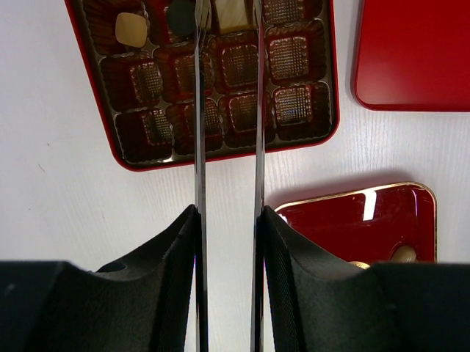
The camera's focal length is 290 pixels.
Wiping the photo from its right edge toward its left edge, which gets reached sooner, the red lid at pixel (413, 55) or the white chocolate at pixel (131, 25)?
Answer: the red lid
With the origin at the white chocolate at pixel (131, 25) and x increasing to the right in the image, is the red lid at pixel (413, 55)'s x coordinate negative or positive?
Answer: positive
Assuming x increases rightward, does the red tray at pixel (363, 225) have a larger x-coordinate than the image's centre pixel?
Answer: yes
